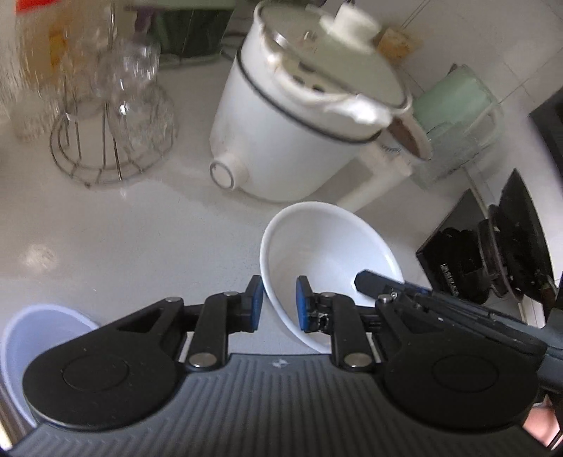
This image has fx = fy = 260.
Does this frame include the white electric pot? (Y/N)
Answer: Y
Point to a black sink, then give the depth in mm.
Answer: There isn't a black sink in this view.
